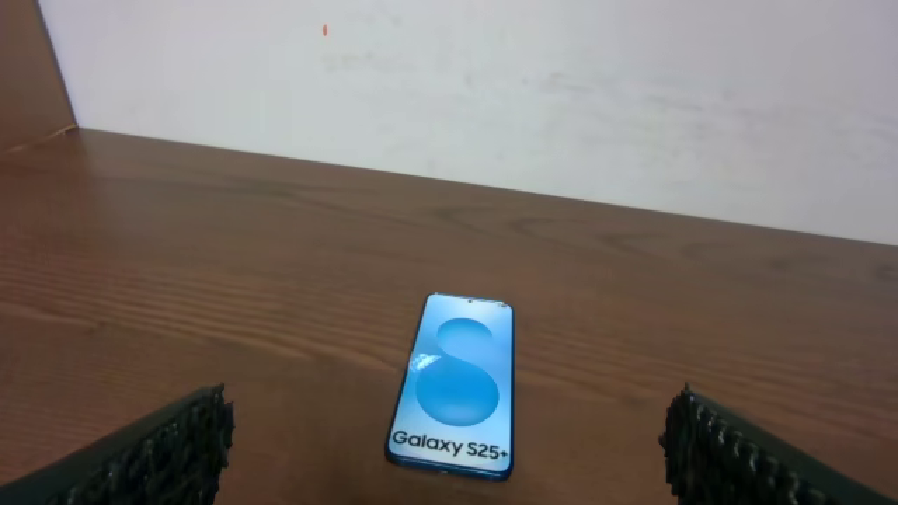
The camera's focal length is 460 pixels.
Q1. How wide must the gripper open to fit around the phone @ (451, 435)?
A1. Just about 7.3 cm.

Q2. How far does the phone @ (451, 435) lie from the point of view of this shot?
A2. Looks like 27.2 cm.

